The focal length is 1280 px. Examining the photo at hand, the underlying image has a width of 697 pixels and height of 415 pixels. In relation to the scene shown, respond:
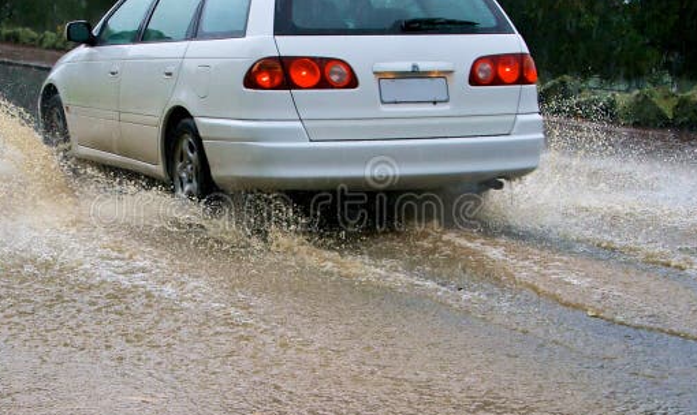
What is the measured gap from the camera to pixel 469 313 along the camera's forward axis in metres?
5.70

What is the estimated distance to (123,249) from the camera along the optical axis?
6.97 metres

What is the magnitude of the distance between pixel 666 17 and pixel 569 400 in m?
23.0

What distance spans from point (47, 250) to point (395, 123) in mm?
2060

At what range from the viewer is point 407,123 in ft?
23.8

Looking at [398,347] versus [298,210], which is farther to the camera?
[298,210]

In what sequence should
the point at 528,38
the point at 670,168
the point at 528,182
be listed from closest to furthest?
the point at 528,182
the point at 670,168
the point at 528,38

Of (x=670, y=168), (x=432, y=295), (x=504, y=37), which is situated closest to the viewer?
(x=432, y=295)

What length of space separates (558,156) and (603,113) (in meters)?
3.82

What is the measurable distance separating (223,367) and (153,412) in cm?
57

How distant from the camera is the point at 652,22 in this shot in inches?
1038

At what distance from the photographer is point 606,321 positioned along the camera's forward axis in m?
5.63

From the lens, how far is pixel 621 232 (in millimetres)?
7704

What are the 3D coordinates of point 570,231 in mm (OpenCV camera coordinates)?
(1325, 142, 7684)

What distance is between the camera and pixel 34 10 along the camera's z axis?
65.0 meters

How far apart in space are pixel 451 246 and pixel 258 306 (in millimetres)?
1755

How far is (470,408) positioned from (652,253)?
298 cm

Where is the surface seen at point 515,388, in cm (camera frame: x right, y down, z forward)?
(61, 66, 467)

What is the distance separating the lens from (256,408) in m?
4.35

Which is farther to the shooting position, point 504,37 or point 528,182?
point 528,182

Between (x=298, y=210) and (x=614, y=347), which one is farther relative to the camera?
(x=298, y=210)

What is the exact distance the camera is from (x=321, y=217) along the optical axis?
320 inches

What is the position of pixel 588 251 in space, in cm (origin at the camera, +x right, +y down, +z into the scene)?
(132, 24, 708)
